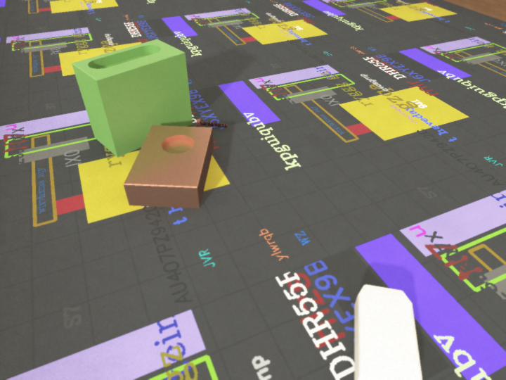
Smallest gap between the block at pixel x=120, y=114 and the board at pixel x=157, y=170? 0.4 centimeters
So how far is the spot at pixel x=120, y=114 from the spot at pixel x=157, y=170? 5.1 centimeters
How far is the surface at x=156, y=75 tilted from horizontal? 90°
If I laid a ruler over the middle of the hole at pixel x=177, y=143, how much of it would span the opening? 2.0 centimeters
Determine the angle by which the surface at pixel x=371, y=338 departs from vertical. 90°
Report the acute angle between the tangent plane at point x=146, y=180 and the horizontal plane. 0°
